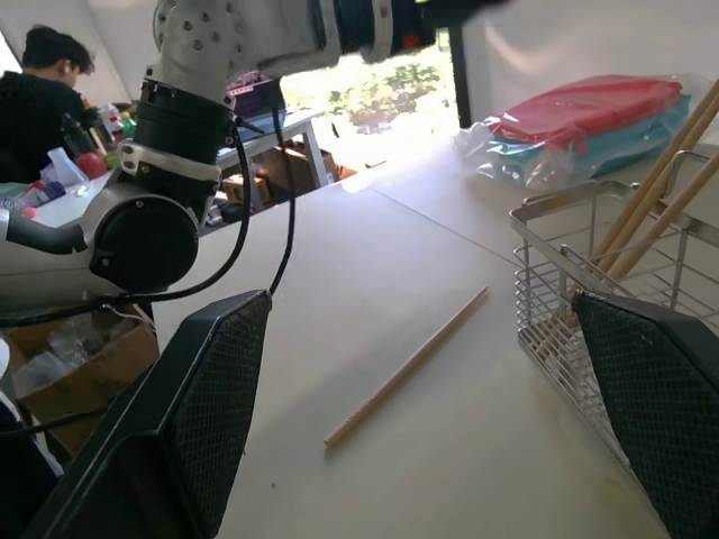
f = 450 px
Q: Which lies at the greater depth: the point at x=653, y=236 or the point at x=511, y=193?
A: the point at x=511, y=193
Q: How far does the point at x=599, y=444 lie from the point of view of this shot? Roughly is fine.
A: 12 in
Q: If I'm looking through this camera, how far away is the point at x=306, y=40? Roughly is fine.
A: 11 in
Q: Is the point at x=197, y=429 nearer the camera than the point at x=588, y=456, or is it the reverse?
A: the point at x=197, y=429
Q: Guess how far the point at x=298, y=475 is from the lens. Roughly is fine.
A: 13 in
